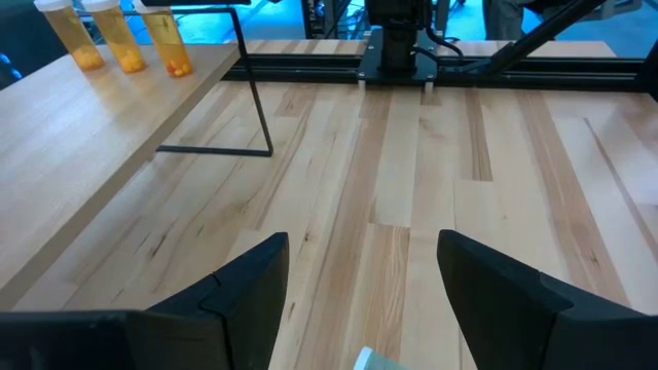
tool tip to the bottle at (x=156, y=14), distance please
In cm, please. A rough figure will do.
Around 27 centimetres.

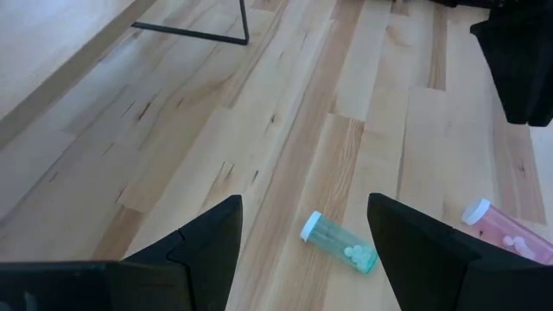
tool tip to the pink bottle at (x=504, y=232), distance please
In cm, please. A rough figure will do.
Around 23 centimetres.

